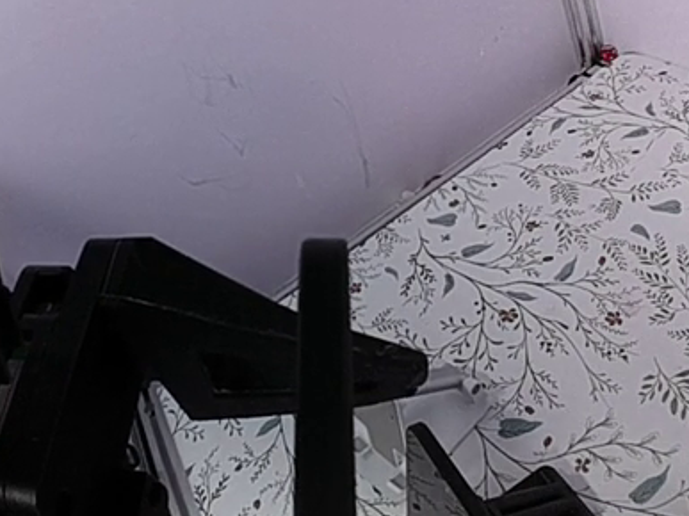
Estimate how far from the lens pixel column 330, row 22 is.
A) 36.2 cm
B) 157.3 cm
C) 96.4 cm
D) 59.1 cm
D
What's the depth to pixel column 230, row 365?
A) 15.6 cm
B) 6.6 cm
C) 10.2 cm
A
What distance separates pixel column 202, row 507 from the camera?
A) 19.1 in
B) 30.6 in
A
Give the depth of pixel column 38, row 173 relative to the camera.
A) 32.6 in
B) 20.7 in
B
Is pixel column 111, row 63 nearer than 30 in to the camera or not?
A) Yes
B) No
A
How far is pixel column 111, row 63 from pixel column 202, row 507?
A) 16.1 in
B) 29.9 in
A
